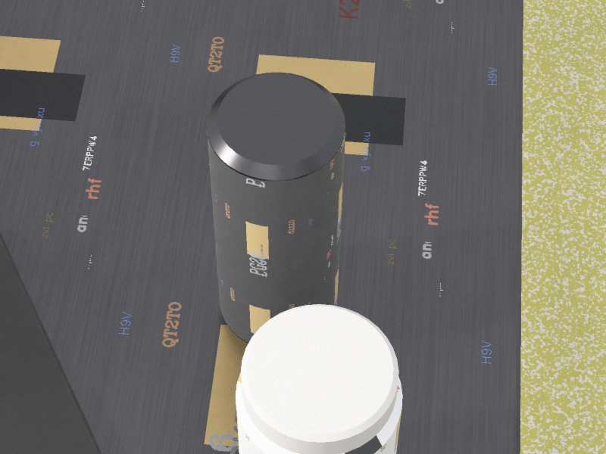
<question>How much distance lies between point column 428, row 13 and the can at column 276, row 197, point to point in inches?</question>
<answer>9.9 in</answer>
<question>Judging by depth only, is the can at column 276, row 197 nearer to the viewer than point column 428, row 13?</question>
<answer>Yep</answer>
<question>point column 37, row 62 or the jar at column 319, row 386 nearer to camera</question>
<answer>The jar at column 319, row 386</answer>
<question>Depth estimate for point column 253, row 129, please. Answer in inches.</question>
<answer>22.3 in</answer>
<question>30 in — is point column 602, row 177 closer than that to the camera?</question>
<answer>Nope</answer>
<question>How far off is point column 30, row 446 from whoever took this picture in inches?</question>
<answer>24.8 in</answer>
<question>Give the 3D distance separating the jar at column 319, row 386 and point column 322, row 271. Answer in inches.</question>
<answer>3.9 in</answer>
